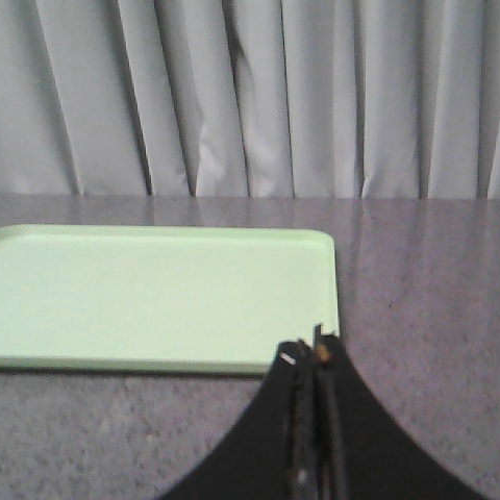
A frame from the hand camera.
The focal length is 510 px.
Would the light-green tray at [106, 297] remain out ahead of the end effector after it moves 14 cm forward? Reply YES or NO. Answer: YES
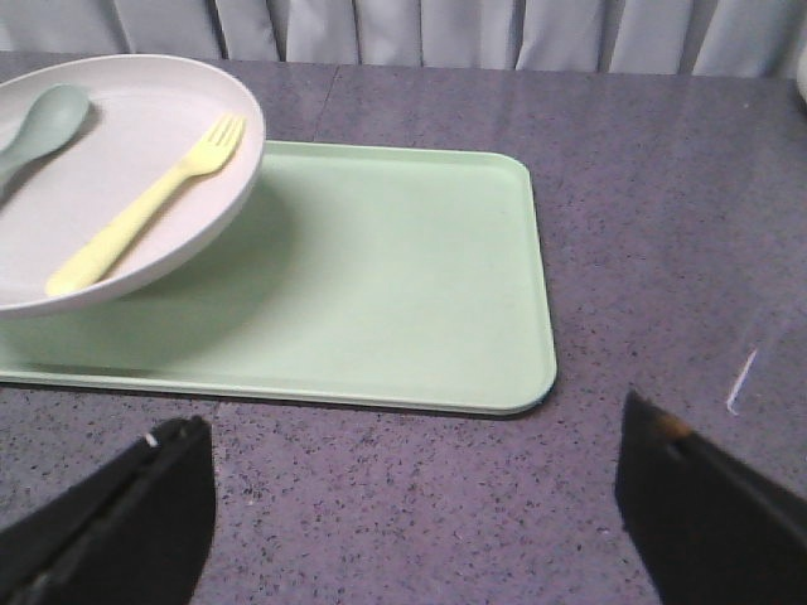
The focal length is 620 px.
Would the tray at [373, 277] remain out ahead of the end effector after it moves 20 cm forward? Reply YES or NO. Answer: YES
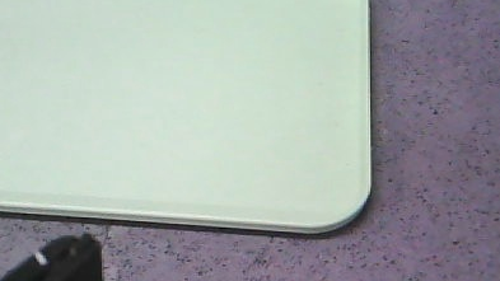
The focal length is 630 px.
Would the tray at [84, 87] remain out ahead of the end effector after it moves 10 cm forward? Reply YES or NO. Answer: YES
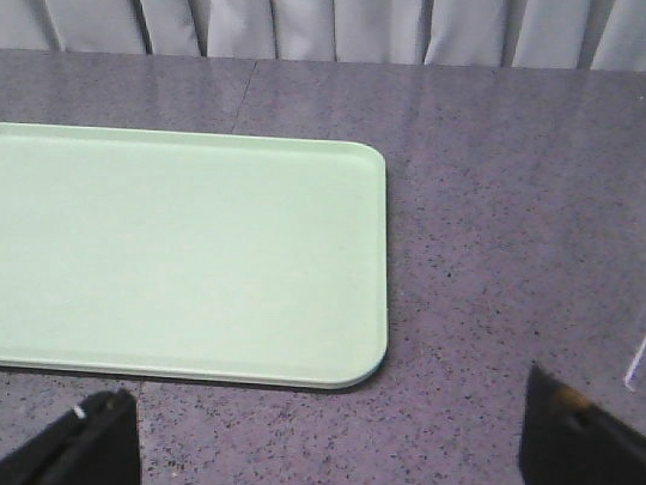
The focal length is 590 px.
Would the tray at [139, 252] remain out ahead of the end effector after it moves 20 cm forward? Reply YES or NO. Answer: YES
